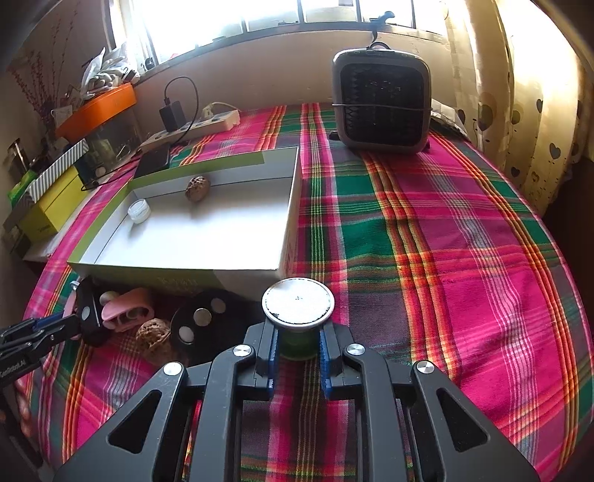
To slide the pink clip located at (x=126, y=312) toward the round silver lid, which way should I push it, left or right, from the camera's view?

Right.

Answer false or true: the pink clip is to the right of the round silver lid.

False.

